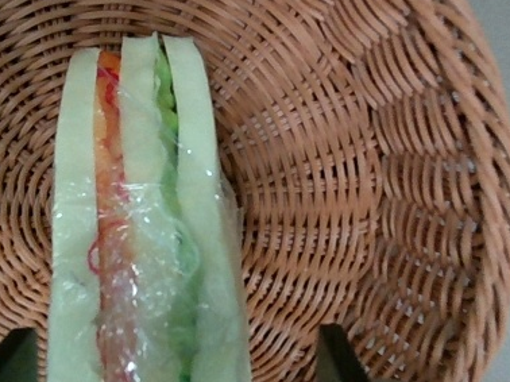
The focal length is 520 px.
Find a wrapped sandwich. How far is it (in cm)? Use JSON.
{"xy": [147, 258], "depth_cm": 16.3}
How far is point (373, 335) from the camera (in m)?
0.208
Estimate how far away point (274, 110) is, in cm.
21.1
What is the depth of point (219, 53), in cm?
20.9
